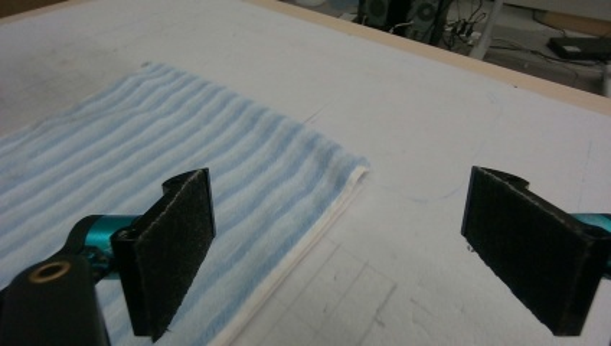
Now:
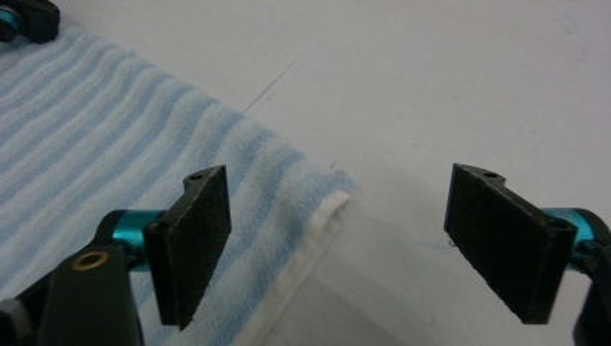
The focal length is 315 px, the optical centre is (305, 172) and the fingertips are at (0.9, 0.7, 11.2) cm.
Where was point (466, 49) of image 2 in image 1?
[433, 104]
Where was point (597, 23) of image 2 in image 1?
[507, 100]
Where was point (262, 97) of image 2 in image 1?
[309, 121]
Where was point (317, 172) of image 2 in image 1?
[350, 154]
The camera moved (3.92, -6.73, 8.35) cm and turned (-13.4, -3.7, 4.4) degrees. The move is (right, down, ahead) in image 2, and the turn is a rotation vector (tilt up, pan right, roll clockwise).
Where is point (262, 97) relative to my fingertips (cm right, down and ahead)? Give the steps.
In image 1: (309, 121)
Lens distortion: small
With the camera's turn undone = (309, 121) rotated by (13.4, 3.7, -4.4) degrees = (323, 40)
Shift in x = 323 - 262 = 61 px
Pixels from centre = 323 - 305 = 18 px
Depth = (focal length * move right - pixels from centre * move ahead) / shift = (315 * 3.92 - 18 * 8.35) / 61 = (1234.8 - 150.3) / 61 = 1084.5 / 61 = 17.8 cm
Right of the camera = (x - centre x) * depth / focal length = (262 - 305) * 17.8 / 315 = -2.4 cm
Down from the camera = (y - centre y) * depth / focal length = (97 - 172) * 17.8 / 315 = -4.2 cm
Offset = (right, down, depth) - fingertips = (-2.4, -4.2, 17.8) - (0.9, 0.7, 11.2) = (-3.3, -4.9, 6.6) cm
If I closed now, would that point be between the fingertips? no
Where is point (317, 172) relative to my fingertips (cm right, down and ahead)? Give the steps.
In image 1: (350, 154)
Lens distortion: small
With the camera's turn undone = (350, 154) rotated by (13.4, 3.7, -4.4) degrees = (369, 73)
Shift in y = 73 - 172 = -99 px
Pixels from centre = 73 - 172 = -99 px
Depth = (focal length * move down - pixels from centre * move ahead) / shift = (315 * (-6.73) - (-99) * 8.35) / (-99) = (-2119.95 - (-826.65)) / (-99) = -1293.3 / (-99) = 13.1 cm
Right of the camera = (x - centre x) * depth / focal length = (317 - 305) * 13.1 / 315 = 0.5 cm
Down from the camera = (y - centre y) * depth / focal length = (172 - 172) * 13.1 / 315 = 0.0 cm
Offset = (right, down, depth) - fingertips = (0.5, 0.0, 13.1) - (0.9, 0.7, 11.2) = (-0.4, -0.7, 1.9) cm
If I closed now, would that point be between the fingertips? no
